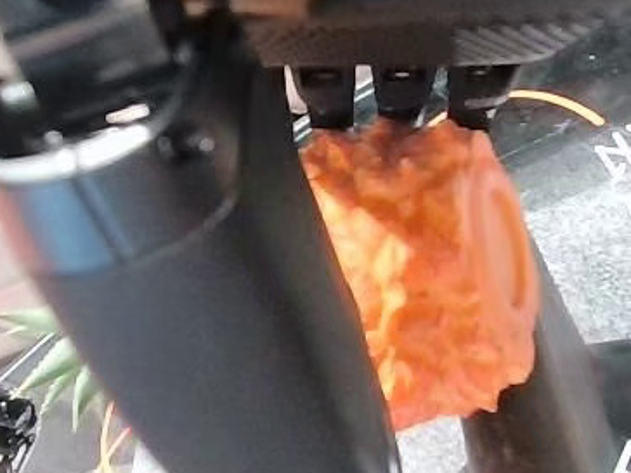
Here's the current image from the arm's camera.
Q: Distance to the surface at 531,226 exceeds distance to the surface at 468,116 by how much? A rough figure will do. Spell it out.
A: Seventy-seven millimetres
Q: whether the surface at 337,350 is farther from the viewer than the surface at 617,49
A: No
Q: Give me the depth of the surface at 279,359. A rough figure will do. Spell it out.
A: Sixty-seven millimetres
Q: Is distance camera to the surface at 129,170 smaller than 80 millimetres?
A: Yes
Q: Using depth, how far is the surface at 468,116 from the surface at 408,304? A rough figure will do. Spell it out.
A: Forty-seven millimetres
